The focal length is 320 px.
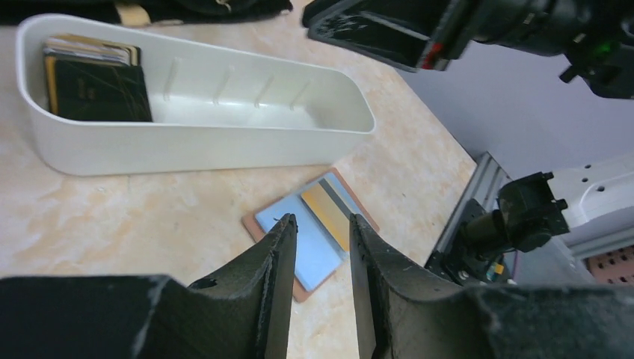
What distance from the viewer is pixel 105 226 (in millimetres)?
262

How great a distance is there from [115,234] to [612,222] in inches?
35.56

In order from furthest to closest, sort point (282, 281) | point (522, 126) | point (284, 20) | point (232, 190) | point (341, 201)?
point (522, 126)
point (284, 20)
point (341, 201)
point (232, 190)
point (282, 281)

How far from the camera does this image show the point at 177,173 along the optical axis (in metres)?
0.320

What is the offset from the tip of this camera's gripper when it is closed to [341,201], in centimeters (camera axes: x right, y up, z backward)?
(2.4, -0.9, -26.3)

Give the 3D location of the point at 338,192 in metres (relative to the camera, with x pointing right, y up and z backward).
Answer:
(0.021, -0.017, -0.417)

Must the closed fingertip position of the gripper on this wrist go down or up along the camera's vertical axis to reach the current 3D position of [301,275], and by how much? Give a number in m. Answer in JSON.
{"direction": "down", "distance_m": 0.079}

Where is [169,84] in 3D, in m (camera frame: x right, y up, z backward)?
(-0.161, 0.100, -0.338)

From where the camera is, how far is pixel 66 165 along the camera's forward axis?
25.1cm

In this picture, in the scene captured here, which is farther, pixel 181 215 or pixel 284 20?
pixel 284 20

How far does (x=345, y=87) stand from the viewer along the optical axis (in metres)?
0.435

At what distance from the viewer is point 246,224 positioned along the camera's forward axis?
33.1cm

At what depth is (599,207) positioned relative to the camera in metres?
0.390

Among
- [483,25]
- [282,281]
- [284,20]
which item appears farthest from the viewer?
[284,20]

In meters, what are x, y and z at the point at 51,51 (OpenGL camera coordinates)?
(-0.205, 0.097, -0.242)

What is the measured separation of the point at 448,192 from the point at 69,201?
53.8 centimetres

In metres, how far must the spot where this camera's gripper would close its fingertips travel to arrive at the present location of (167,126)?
0.165

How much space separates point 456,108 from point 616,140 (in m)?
0.304

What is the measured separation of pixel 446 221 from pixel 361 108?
0.248 metres

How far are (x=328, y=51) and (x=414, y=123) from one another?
0.711ft

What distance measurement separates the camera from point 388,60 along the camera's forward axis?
220 millimetres

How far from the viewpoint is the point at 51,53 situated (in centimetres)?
24.0

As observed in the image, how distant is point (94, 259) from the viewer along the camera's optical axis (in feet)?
0.811

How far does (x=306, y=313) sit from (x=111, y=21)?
38.1 centimetres

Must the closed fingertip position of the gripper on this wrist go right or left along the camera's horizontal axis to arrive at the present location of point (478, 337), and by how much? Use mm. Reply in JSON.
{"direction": "right", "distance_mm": 17}

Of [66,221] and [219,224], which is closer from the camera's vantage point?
[66,221]

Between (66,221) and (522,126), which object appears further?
(522,126)
